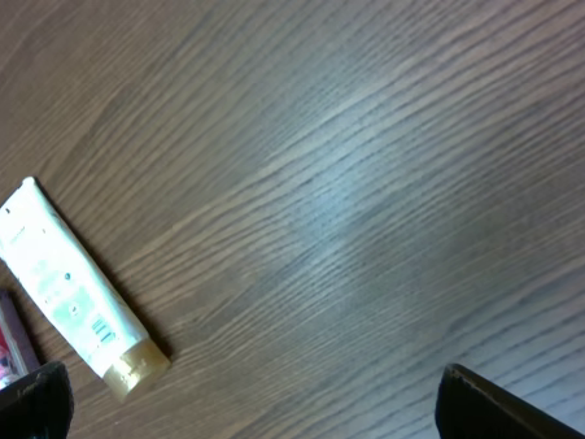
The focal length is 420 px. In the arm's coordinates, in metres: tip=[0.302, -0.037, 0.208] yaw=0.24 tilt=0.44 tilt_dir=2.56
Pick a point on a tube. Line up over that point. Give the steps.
Tube: at (29, 235)
Going straight down, the gripper lands at: (346, 250)
Offset right in the picture ≈ -0.272 m
Offset up in the picture ≈ 0.001 m
Picture right, in the arm's axes = (cos(yaw), sin(yaw)) = (cos(0.24), sin(0.24)) = (0.971, 0.238)
Picture up, in the arm's axes = (-sin(yaw), cos(yaw)) = (-0.238, 0.971)
Move = offset right × picture right + offset up × picture up = -0.272 × (0.971, 0.238) + 0.001 × (-0.238, 0.971) = (-0.264, -0.064) m
New position = tip + move = (0.302, -0.037) + (-0.264, -0.064) = (0.038, -0.101) m
Distance to move = √((-0.264)² + (-0.064)²) = 0.272 m
Already lined up (within 0.02 m)? 0.272 ≥ 0.02, so no
